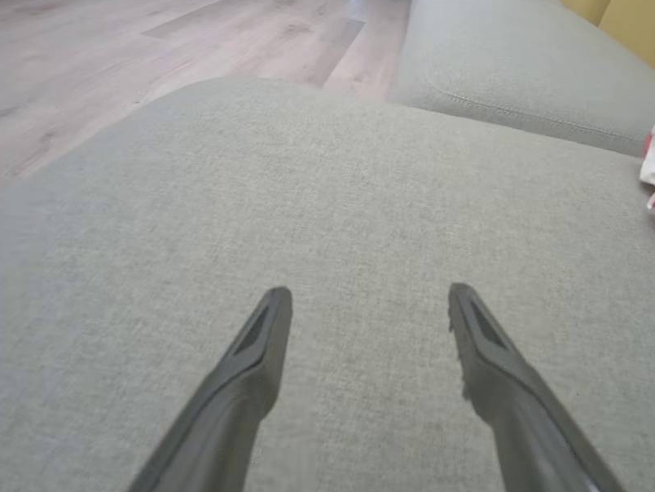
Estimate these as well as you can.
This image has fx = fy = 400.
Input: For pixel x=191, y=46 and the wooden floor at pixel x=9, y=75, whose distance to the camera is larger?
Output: pixel x=191, y=46
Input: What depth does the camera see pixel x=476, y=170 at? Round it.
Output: 0.29 meters
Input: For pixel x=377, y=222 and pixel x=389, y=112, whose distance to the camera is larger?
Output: pixel x=389, y=112
